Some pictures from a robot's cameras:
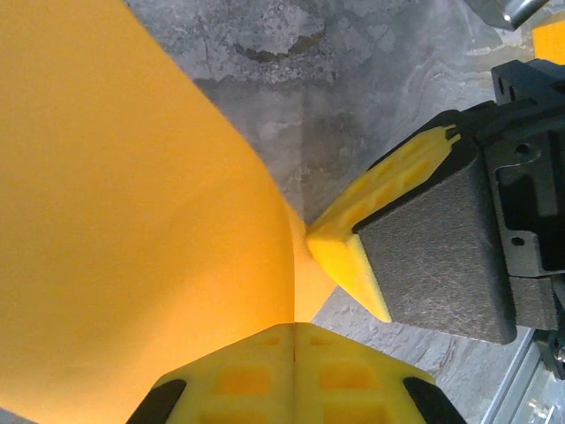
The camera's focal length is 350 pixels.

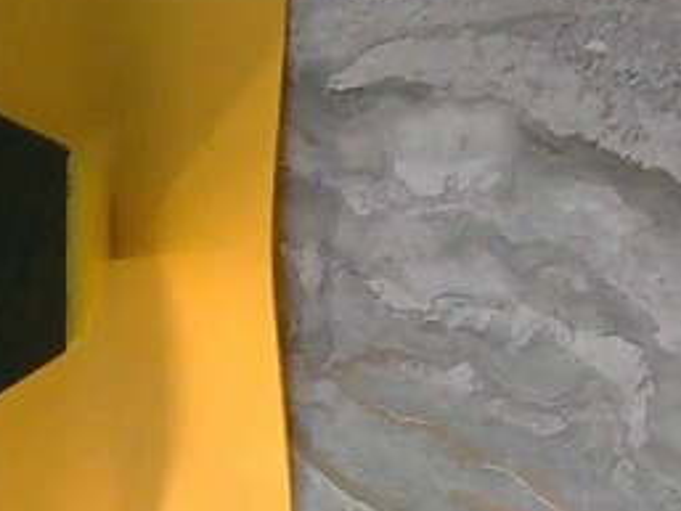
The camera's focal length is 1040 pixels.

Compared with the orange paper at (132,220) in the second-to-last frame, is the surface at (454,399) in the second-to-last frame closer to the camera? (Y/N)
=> N
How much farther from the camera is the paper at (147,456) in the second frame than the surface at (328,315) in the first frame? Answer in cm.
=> 7.5 cm
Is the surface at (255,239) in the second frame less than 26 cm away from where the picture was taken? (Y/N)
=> Y
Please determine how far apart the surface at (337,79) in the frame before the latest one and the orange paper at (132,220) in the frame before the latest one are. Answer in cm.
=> 9.4 cm
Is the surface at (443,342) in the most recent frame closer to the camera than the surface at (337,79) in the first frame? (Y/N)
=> N
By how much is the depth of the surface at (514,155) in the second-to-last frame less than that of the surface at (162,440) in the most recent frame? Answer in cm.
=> 14.2 cm
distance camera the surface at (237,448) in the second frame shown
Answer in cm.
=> 20.8 cm
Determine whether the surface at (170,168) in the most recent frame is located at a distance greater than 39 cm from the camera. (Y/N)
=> N
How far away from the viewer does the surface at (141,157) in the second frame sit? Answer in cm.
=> 21.7 cm
